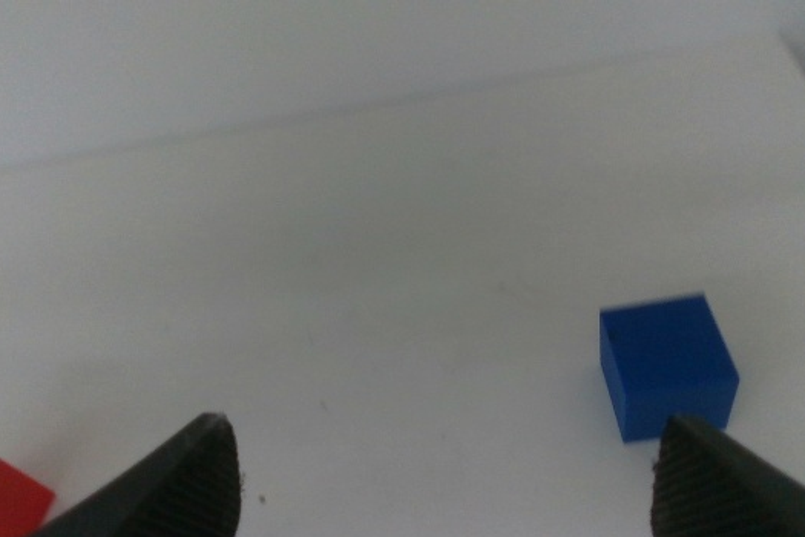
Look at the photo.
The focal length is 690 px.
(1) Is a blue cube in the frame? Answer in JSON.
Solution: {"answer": true}
